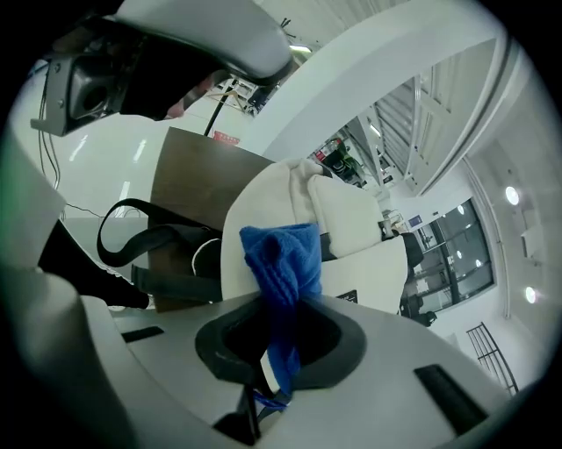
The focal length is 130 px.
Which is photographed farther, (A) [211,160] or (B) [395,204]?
(B) [395,204]

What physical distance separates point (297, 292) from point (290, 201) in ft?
0.33

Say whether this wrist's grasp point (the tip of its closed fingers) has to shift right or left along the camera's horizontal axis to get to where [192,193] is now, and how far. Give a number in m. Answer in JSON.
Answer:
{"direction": "left", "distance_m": 0.123}

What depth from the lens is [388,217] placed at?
4107mm

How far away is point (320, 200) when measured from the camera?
0.15 meters

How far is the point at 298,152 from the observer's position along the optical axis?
54.4cm

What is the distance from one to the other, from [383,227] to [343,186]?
105 mm

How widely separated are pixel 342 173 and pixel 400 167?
47.48 inches

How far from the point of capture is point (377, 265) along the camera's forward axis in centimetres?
15.5

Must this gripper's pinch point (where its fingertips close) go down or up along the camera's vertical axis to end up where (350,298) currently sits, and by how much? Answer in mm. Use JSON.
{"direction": "down", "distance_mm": 28}

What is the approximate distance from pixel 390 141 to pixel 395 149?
0.414 feet

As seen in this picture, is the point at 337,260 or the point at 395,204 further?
the point at 395,204

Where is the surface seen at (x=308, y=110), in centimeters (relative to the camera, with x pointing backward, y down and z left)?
(-36.0, -39.1, -8.0)

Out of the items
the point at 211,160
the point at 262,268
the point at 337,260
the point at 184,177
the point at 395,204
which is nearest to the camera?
the point at 262,268

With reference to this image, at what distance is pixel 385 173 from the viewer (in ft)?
4.42

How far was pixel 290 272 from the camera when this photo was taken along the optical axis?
84mm

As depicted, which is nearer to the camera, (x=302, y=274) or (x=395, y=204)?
(x=302, y=274)

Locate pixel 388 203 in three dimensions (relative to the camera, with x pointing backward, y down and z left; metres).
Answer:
(-4.227, -0.806, -3.927)

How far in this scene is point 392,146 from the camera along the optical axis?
131.0cm

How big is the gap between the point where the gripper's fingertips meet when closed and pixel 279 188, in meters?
0.10

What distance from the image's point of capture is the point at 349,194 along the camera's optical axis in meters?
0.19

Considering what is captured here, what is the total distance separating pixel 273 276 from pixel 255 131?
2.132ft

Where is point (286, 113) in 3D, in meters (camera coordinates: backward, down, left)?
(-0.393, -0.404, -0.006)

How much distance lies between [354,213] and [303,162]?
0.337ft

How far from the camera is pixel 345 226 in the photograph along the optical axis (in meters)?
0.16

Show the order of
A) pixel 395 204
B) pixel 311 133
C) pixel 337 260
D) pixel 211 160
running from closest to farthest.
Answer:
pixel 337 260
pixel 211 160
pixel 311 133
pixel 395 204

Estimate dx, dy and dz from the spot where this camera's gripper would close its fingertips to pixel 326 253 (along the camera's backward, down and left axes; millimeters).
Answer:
(-29, -23, -51)
